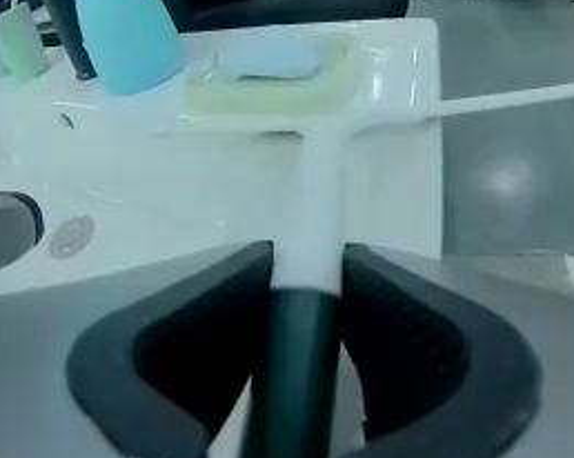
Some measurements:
Input: How far is pixel (539, 76) from me, looking through this camera? No need to be exact.
Output: Roughly 79 centimeters.
Input: From the camera's point of view, which is nearer: pixel (337, 81) or pixel (468, 170)?
Output: pixel (337, 81)
Input: Need the closer of pixel (361, 41) and pixel (32, 27) to the camera.
Output: That would be pixel (361, 41).
